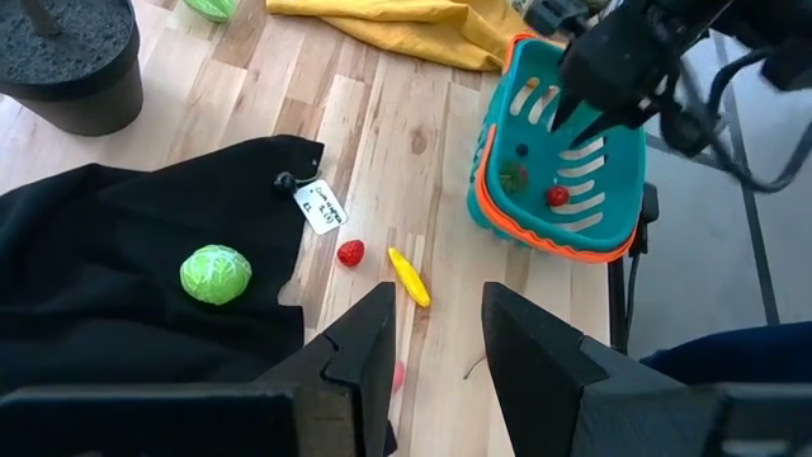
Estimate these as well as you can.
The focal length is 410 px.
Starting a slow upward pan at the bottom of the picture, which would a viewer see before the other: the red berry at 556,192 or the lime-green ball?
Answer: the lime-green ball
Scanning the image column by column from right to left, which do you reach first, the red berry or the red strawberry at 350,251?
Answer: the red berry
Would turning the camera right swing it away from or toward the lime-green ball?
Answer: away from
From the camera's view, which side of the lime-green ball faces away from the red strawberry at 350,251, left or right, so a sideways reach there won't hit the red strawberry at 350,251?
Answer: left
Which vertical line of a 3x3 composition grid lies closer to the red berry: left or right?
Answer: right
